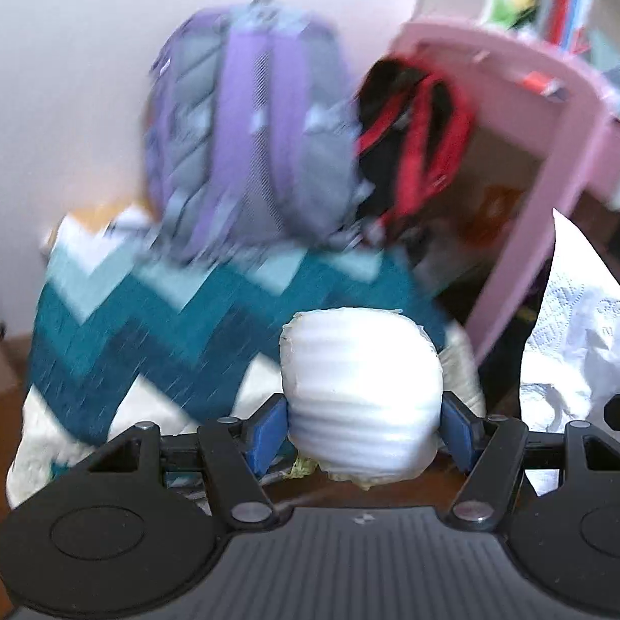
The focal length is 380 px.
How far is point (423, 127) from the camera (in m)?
0.56
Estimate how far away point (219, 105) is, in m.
0.45
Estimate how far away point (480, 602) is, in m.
0.04
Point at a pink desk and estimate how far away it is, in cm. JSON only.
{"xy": [533, 140], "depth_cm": 46.4}
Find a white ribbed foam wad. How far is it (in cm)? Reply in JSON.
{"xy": [361, 383], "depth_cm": 12.1}
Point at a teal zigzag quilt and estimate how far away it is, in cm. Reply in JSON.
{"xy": [130, 327], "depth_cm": 40.4}
